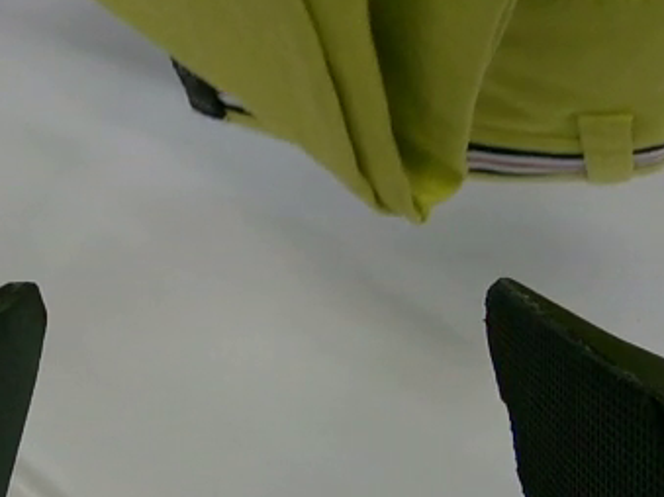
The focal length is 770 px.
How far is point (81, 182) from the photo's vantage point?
491 mm

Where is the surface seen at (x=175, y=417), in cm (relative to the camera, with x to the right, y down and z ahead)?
(-8.2, 8.8, 39.6)

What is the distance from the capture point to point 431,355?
1.237 feet

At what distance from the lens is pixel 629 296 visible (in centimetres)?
36.7

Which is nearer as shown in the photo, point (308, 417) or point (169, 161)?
point (308, 417)

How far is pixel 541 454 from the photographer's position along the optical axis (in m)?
0.126

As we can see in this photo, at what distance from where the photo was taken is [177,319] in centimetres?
42.3

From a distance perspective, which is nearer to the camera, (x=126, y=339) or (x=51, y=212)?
(x=126, y=339)

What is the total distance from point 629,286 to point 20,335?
30.4 cm

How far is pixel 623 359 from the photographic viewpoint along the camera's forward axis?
10.7 cm

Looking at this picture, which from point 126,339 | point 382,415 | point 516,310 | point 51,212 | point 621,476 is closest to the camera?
point 621,476

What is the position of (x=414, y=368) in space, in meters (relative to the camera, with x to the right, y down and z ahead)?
(0.038, 0.057, 0.376)

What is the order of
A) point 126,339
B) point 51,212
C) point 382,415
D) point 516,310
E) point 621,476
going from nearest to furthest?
point 621,476 < point 516,310 < point 382,415 < point 126,339 < point 51,212

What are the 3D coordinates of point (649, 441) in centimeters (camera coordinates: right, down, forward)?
(3.6, 2.2, 9.2)

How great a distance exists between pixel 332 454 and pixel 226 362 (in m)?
0.076

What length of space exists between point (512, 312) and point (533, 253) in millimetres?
258

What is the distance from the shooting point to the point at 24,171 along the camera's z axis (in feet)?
1.675

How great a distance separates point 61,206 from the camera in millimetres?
486

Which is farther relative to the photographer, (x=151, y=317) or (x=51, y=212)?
(x=51, y=212)

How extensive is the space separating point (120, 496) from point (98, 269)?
137 millimetres

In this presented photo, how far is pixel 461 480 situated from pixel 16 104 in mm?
409

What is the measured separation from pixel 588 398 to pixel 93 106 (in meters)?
0.476

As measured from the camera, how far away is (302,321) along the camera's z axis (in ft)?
1.322
